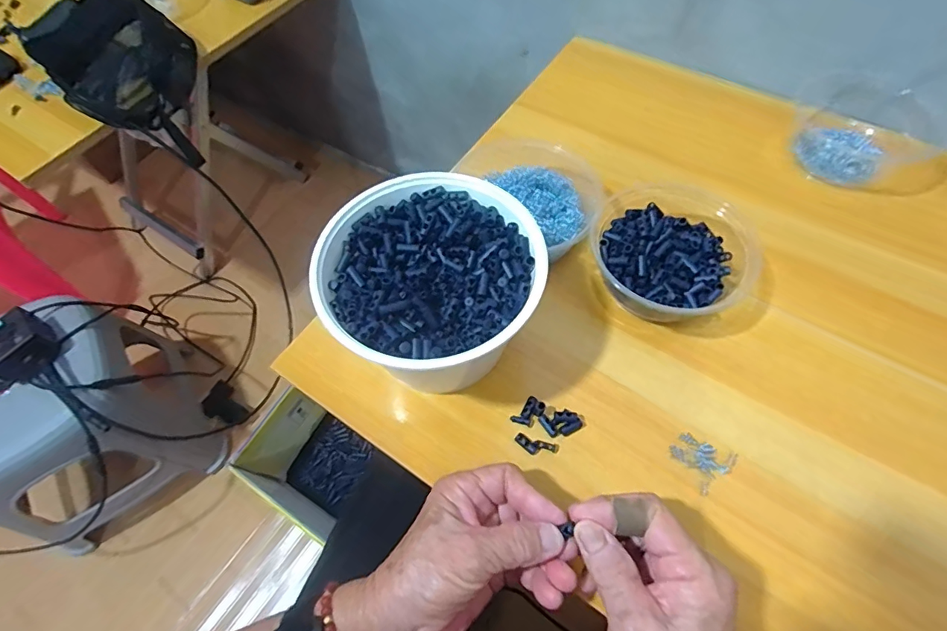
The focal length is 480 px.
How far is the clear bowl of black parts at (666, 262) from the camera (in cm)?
43.1
